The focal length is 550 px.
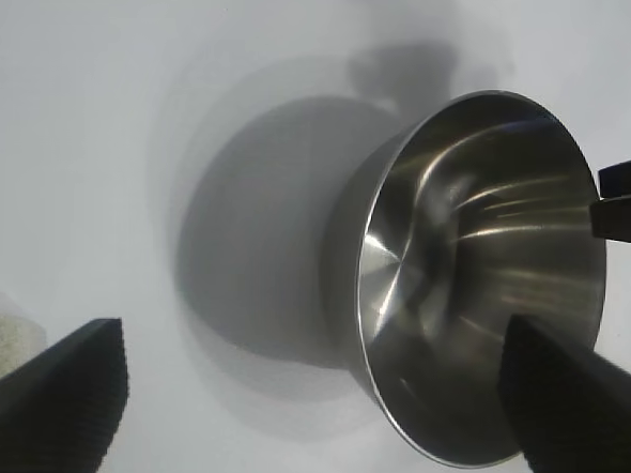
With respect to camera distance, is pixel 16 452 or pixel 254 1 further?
pixel 254 1

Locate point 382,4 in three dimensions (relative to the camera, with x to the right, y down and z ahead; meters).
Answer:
(0.046, -0.161, 0.381)

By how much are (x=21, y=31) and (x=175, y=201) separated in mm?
113

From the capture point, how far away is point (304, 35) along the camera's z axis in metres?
0.358

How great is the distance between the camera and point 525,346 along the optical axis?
11.2 centimetres

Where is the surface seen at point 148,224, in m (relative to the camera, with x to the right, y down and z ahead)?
(-0.093, -0.007, 0.309)

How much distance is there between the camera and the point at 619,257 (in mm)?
479

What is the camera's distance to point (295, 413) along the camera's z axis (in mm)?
362

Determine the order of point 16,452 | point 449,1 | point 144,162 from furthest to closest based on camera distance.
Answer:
point 449,1 → point 144,162 → point 16,452

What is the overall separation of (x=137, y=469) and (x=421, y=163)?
0.247 metres

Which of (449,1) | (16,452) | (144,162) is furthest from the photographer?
(449,1)

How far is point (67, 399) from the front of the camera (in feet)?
0.323

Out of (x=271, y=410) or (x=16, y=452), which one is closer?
(x=16, y=452)

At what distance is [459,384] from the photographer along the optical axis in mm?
345

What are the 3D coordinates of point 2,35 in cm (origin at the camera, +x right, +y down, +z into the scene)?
(-15.2, -9.8, 27.0)

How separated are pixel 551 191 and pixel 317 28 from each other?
18.2cm

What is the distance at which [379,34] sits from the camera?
1.251 feet

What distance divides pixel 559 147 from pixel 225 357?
0.769 feet

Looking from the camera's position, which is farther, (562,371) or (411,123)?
(411,123)

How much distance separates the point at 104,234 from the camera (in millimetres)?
297

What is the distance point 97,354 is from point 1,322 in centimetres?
18.7

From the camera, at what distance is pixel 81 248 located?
29.2 cm

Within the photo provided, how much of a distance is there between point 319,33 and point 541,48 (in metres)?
0.194
